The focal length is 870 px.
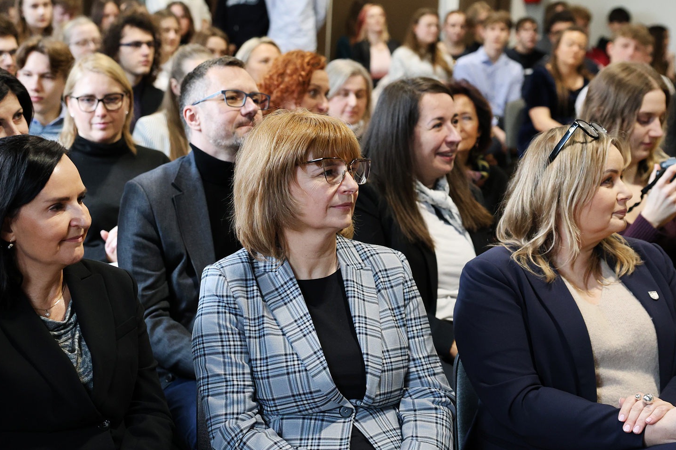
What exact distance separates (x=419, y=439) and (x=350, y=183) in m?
0.55

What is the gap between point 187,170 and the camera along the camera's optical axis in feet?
8.12

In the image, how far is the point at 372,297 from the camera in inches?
73.8

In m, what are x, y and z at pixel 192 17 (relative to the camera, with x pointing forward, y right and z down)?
(7.53, -1.26, -1.80)

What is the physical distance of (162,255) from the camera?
2348mm

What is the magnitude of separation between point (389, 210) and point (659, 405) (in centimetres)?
110

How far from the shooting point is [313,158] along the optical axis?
1863 millimetres

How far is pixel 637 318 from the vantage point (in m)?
1.92

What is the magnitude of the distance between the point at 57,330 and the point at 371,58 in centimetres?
654

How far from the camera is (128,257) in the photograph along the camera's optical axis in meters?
2.34

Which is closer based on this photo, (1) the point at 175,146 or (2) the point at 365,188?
(2) the point at 365,188

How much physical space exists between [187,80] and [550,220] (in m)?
1.36

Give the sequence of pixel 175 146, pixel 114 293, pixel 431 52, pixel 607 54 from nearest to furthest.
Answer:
pixel 114 293
pixel 175 146
pixel 431 52
pixel 607 54

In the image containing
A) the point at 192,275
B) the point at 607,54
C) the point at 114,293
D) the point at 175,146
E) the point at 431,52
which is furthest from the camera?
the point at 607,54

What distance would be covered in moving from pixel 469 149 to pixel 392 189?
2.13ft

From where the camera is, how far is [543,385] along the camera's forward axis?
1802 millimetres

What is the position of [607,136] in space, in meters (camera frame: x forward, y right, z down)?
(1.97, 0.60, -0.20)

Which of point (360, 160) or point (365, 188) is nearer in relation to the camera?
point (360, 160)

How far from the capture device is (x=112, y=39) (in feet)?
14.8

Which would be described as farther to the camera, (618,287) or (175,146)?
(175,146)

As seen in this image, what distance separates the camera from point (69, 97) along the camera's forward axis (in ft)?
10.2

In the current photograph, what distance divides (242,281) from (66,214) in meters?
0.39

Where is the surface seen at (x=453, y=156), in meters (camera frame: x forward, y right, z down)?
(2.75, 0.36, -0.21)
